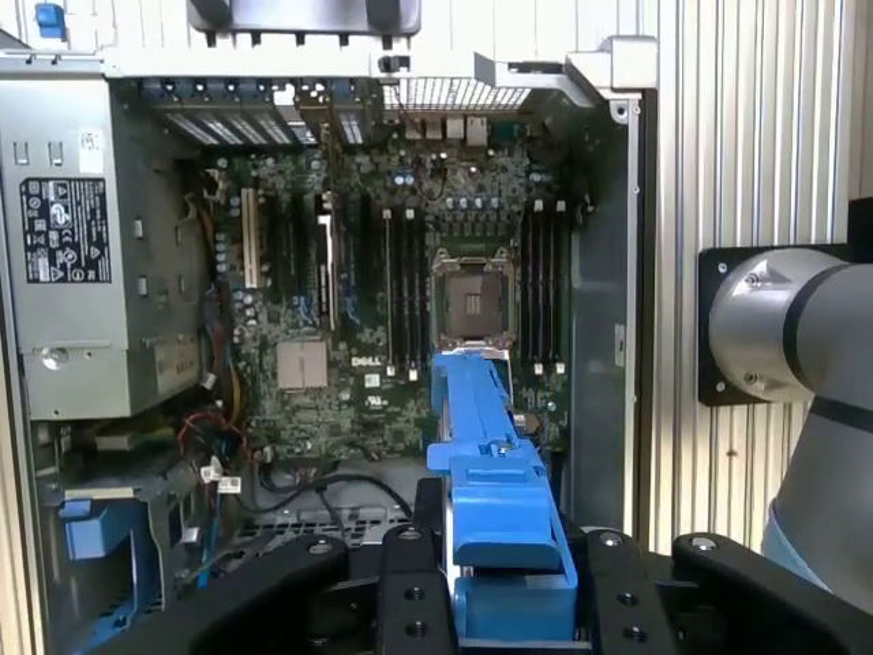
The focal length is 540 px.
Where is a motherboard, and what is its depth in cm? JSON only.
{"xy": [364, 262], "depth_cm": 49.4}
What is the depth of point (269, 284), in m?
0.490
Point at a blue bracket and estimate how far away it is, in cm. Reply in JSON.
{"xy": [505, 512], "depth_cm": 10.9}
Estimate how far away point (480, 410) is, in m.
0.182
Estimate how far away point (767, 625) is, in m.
0.095
